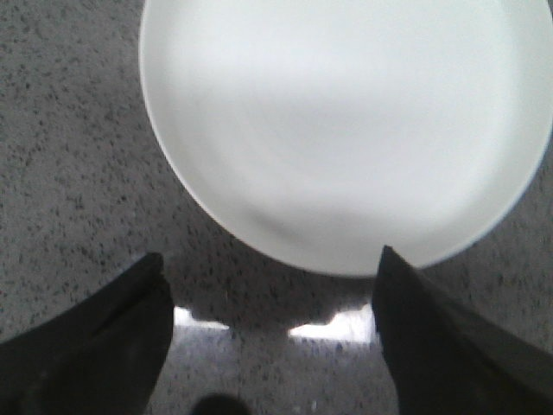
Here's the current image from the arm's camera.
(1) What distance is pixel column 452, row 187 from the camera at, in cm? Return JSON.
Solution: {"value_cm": 20.0}
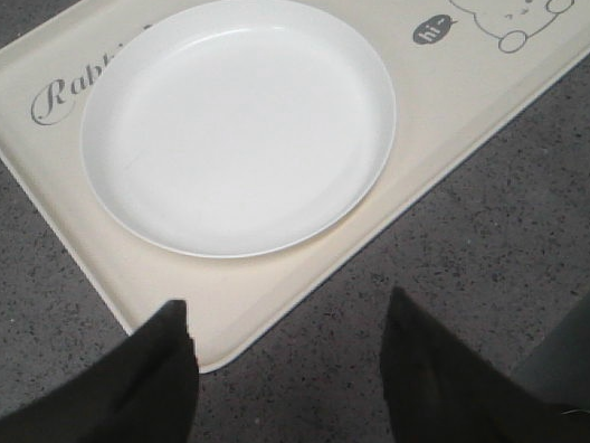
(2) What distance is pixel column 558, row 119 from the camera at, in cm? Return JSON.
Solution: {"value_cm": 32.2}
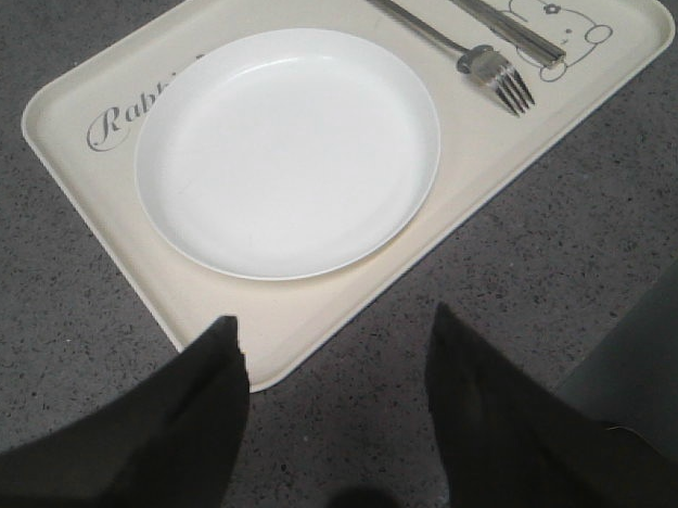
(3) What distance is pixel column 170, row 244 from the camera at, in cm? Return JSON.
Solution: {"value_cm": 29.8}
